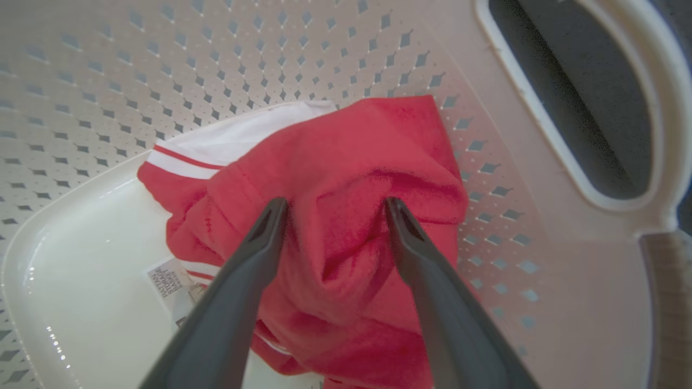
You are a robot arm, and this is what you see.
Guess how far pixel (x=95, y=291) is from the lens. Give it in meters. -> 0.164
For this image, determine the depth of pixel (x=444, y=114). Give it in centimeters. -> 12.9
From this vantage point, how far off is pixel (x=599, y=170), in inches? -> 10.8
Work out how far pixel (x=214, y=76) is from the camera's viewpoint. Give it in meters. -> 0.150
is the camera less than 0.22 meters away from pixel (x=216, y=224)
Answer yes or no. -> Yes
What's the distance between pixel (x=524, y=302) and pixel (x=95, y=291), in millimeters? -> 252
